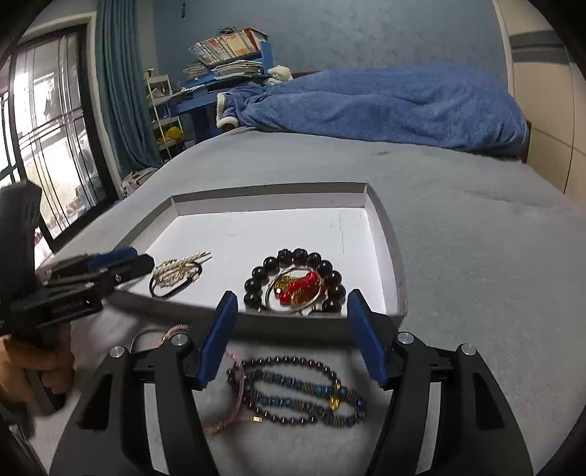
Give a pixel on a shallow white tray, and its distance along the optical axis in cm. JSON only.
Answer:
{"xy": [383, 238], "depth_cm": 19.8}

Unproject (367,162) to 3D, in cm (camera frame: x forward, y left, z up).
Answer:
(45.4, -16.9, 17.1)

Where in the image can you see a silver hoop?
[273, 293]

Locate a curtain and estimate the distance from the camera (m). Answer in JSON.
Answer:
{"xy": [125, 91], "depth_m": 1.197}

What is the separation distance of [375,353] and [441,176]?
0.446m

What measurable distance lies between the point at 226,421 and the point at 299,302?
0.101 meters

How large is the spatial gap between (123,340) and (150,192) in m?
0.424

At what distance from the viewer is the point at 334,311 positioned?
15.5 centimetres

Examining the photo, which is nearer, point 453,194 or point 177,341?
point 177,341

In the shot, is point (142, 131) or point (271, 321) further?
point (142, 131)

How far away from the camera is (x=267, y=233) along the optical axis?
25.9cm

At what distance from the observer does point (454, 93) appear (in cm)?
56.1

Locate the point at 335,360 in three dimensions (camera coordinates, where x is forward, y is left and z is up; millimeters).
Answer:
(131, -29, -79)

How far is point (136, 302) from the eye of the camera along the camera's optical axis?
0.157 m

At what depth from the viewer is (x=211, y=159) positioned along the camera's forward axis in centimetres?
62.3

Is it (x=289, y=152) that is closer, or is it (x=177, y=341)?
(x=177, y=341)

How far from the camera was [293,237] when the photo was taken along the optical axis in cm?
24.7

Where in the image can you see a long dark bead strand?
(304, 392)

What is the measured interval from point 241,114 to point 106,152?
4.835 ft

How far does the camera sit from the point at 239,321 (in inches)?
5.50

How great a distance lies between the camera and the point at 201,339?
0.077 meters

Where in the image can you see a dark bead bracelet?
[300,256]

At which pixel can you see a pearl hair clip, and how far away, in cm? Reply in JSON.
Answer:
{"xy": [183, 262], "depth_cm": 21.8}
